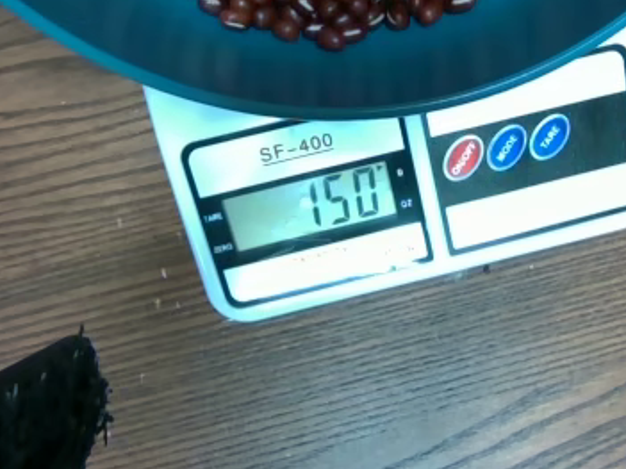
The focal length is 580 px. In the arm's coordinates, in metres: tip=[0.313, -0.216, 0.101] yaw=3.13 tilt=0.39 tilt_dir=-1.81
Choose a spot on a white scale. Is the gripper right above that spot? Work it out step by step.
White scale: at (339, 209)
Spot straight below the gripper: (359, 248)
Offset right in the image ~ -0.006 m
Offset up in the image ~ 0.013 m
Image right, in the arm's axes = (cos(yaw), sin(yaw)) = (cos(3.13), sin(3.13)) = (-1.000, 0.012)
Image up, in the arm's axes = (-sin(yaw), cos(yaw)) = (-0.012, -1.000)
Move = offset right * image right + offset up * image up = -0.006 * (-1.000, 0.012) + 0.013 * (-0.012, -1.000) = (0.006, -0.013) m
Target = tip + move = (0.313, -0.216) + (0.006, -0.013) = (0.319, -0.229) m
Distance to move = sqrt(0.006**2 + (-0.013)**2) = 0.014 m
Lined up (within 0.02 m)? 0.014 < 0.02, so yes
